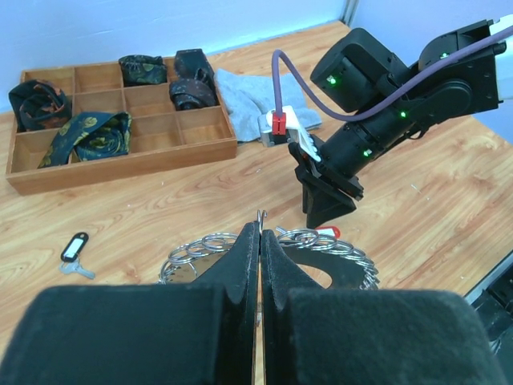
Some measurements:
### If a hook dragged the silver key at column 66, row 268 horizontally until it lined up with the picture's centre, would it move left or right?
right

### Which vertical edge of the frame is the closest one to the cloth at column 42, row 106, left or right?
left

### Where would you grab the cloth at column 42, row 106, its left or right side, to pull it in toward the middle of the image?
right

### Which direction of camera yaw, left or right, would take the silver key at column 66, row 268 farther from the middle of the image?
right

